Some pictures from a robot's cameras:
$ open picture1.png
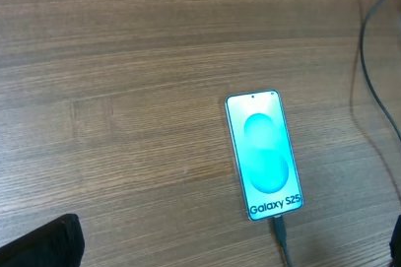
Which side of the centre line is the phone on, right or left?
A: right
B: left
A: right
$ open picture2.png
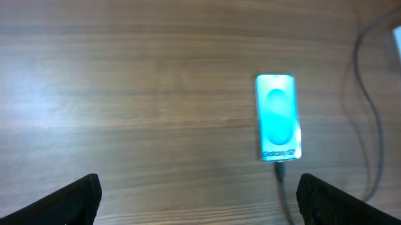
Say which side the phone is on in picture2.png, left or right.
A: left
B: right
B: right
